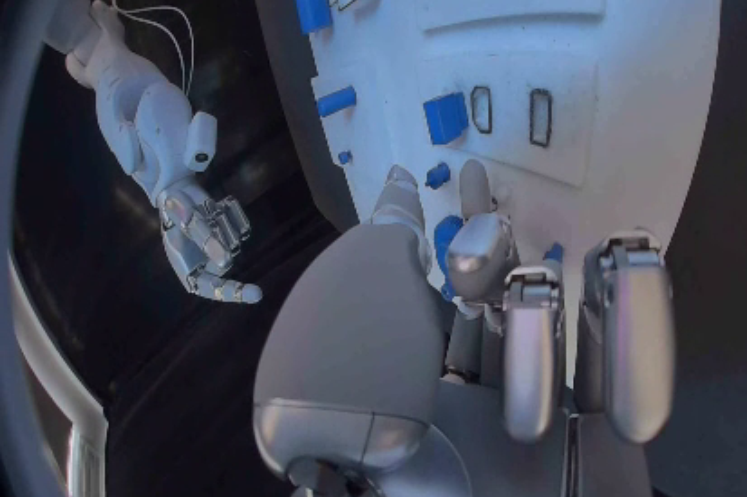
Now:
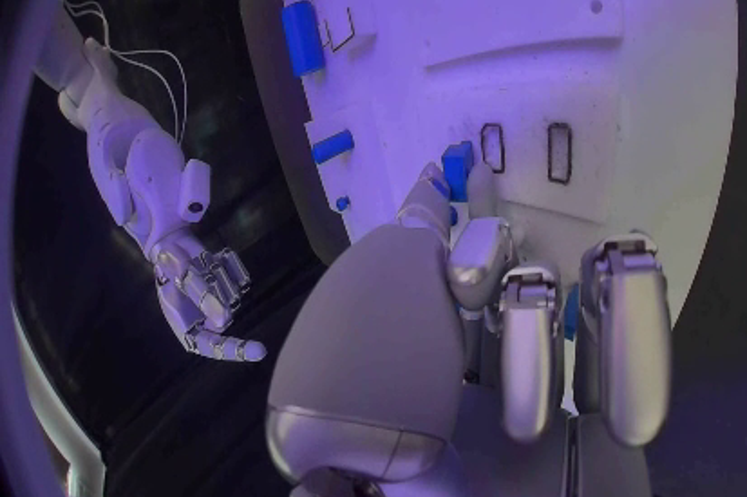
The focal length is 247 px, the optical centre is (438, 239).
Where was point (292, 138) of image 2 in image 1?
[297, 92]
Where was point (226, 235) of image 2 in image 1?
[230, 187]
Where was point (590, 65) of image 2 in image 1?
[573, 39]
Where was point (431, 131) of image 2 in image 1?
[427, 90]
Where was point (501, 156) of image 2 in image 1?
[489, 117]
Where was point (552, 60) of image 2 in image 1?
[538, 31]
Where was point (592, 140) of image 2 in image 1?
[571, 107]
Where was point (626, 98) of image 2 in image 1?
[606, 72]
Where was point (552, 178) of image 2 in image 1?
[533, 141]
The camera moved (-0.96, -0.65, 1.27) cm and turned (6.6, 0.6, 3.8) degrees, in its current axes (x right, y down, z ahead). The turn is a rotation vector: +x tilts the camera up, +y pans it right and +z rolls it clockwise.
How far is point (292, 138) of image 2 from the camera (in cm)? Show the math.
Match in image 1: (297, 92)
Lens distortion: too large to triangulate
Depth by eye ≈ 37.1 cm
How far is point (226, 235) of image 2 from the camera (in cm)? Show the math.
Match in image 1: (230, 187)
Lens distortion: too large to triangulate
Depth by eye ≈ 85.3 cm
